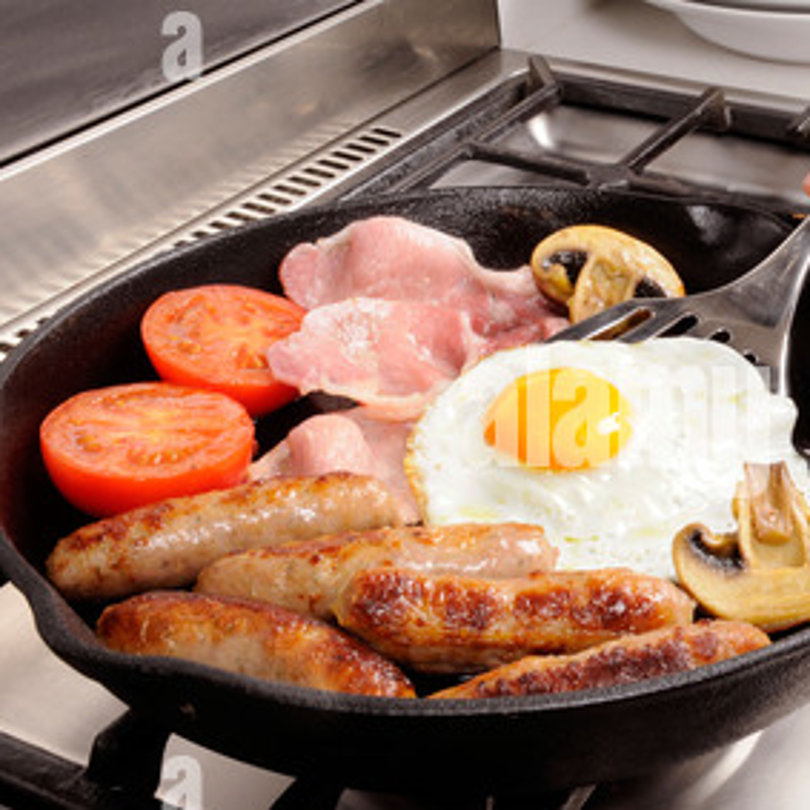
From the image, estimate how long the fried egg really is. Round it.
11 centimetres
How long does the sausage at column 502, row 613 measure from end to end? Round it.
9 centimetres
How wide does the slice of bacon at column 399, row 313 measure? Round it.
7 centimetres
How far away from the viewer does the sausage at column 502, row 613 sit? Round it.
50 centimetres
